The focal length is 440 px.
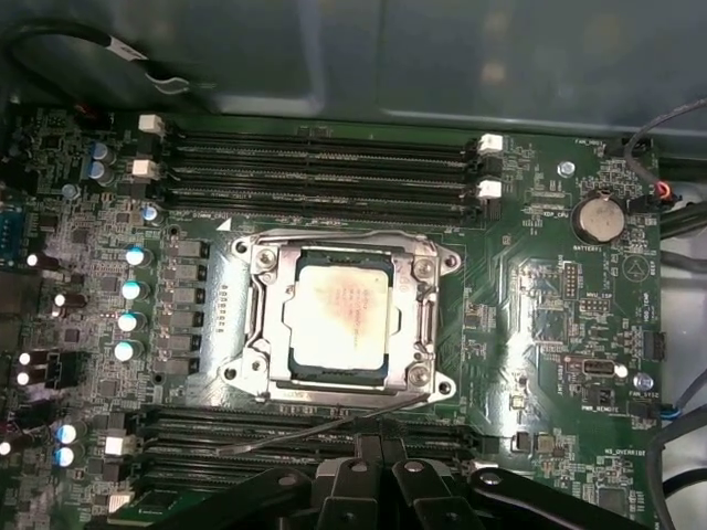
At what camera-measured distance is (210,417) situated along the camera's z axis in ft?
0.630

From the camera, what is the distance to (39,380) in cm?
18.7

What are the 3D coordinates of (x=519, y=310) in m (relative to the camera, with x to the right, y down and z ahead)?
(0.076, 0.018, 0.199)

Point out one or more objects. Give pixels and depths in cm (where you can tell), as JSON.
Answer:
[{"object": "cpu", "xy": [337, 316], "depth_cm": 19.0}, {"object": "green motherboard", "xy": [530, 320], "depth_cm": 19.8}, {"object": "thin wire lever", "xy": [298, 434]}]

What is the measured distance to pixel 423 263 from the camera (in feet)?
0.638

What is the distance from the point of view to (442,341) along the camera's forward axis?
0.197 meters

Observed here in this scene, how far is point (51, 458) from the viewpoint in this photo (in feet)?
0.630

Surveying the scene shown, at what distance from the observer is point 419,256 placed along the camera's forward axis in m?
0.196

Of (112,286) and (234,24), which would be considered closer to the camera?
(234,24)

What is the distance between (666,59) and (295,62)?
0.434ft

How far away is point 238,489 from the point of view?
0.324 ft

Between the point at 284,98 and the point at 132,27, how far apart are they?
6.5 centimetres

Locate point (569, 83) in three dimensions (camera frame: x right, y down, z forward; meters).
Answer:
(0.084, -0.072, 0.167)

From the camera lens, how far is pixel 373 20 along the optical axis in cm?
14.0

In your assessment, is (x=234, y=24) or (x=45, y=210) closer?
(x=234, y=24)

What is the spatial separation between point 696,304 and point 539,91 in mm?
135

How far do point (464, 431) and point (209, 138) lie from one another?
17.6cm
